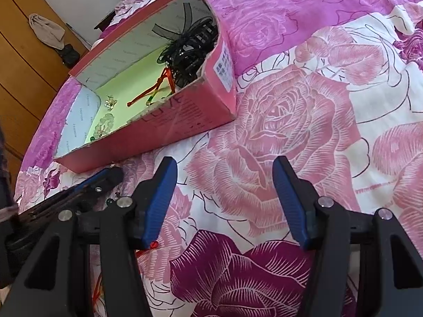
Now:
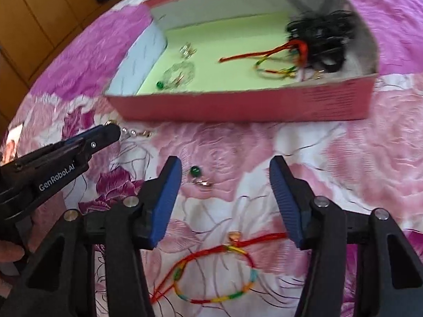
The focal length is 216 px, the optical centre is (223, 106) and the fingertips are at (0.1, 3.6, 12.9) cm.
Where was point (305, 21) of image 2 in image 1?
[173, 44]
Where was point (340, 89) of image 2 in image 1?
[174, 107]
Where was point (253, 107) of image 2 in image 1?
[132, 141]
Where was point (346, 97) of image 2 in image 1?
[189, 110]
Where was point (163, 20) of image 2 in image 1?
[89, 83]
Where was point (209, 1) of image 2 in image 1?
[113, 54]
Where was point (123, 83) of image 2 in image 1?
[68, 146]
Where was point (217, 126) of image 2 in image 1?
[124, 163]
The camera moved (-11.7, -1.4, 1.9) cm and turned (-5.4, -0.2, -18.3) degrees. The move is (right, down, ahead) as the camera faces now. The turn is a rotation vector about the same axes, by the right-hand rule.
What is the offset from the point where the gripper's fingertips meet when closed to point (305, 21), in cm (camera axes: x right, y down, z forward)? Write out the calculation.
Same point in image 1: (173, 44)
Lens distortion: too large to triangulate
Depth by eye: about 20.4 cm
Right of the camera: about 8.7 cm
Down from the camera: about -9.1 cm
Offset = (right, down, depth) - fingertips = (8.7, -9.1, 20.4) - (0.1, 3.6, 12.9) = (8.6, -12.7, 7.5) cm
Between the fingers? no
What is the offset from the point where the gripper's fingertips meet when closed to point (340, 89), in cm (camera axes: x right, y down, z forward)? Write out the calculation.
Same point in image 1: (174, 107)
Lens distortion: too large to triangulate
Depth by eye: about 14.0 cm
Right of the camera: about 8.5 cm
Down from the camera: about -1.2 cm
Offset = (right, down, depth) - fingertips = (8.5, -1.2, 14.0) - (0.1, 3.6, 12.9) = (8.4, -4.8, 1.1) cm
Between the fingers? no
